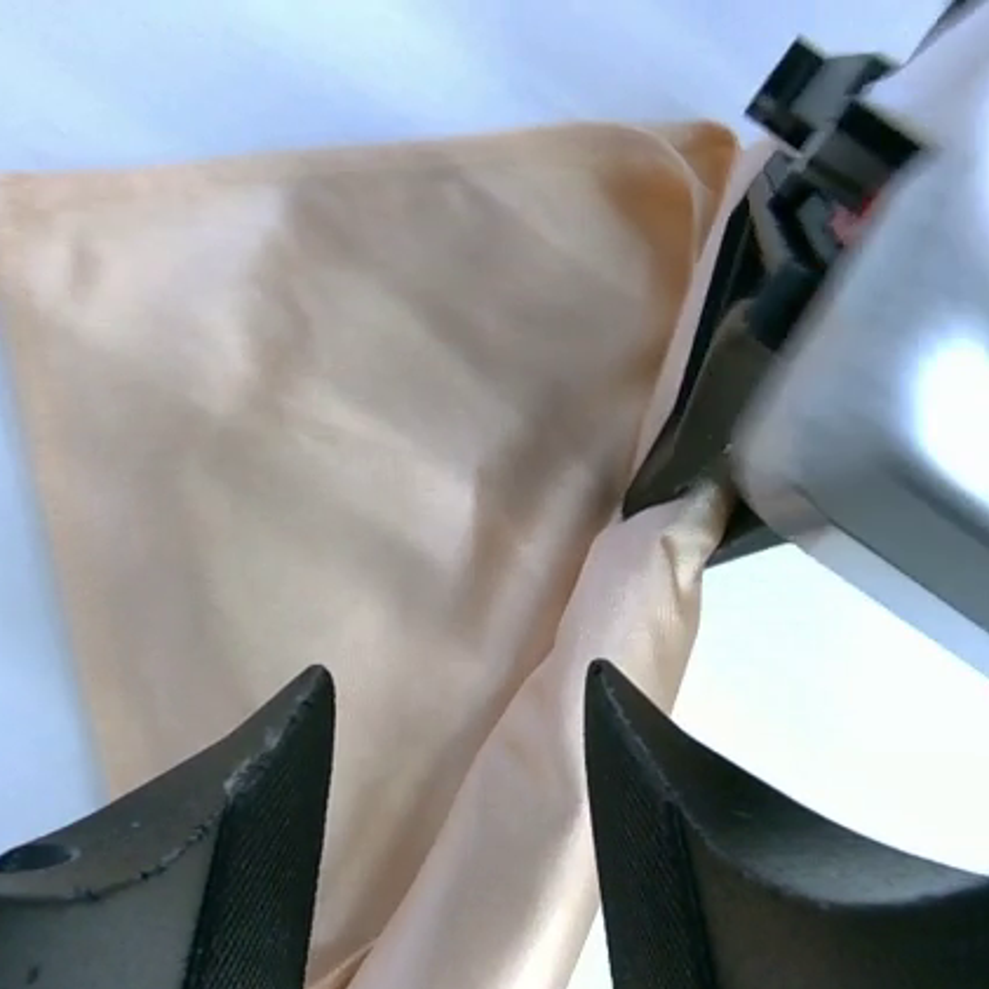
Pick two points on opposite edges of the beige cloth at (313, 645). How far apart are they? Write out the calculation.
Actual span ≈ 13.4 cm
Endpoints: (79, 666), (697, 611)
Apparent span = √((697 − 79)² + (666 − 611)²) = 620 px
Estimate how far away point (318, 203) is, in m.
0.228
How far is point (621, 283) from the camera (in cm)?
25.0
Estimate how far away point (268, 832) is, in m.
0.100
